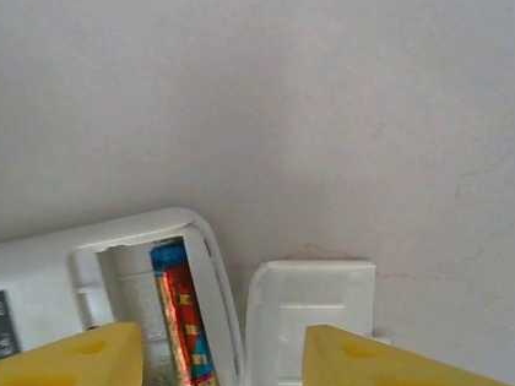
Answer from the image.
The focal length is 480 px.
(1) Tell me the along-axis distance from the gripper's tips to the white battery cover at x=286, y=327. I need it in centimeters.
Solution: Approx. 3.2 cm.
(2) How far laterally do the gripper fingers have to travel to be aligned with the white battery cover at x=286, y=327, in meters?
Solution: Right: 0.018 m.
